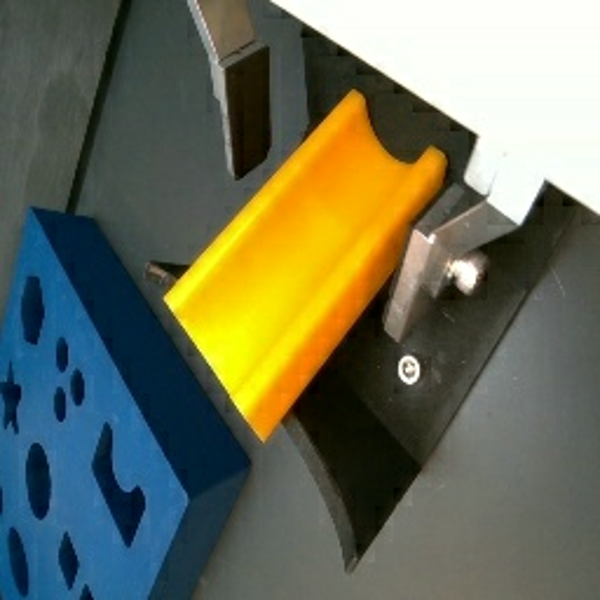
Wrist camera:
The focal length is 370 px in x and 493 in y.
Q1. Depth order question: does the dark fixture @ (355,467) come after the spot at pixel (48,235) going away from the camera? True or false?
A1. False

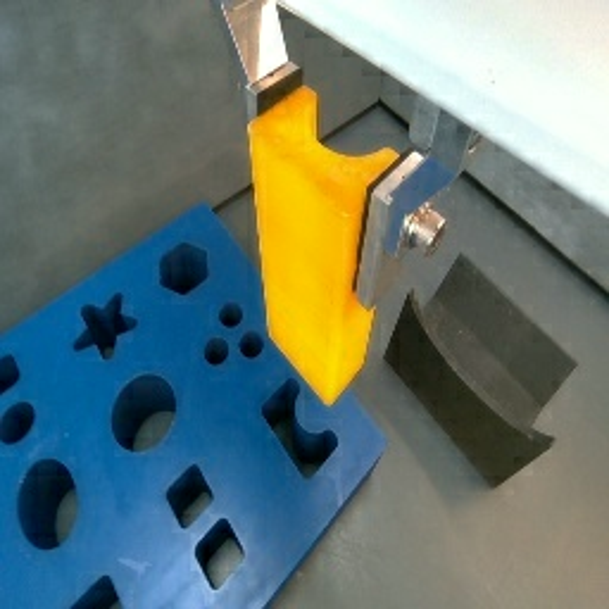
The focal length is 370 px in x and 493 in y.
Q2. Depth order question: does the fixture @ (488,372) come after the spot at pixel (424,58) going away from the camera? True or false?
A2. True

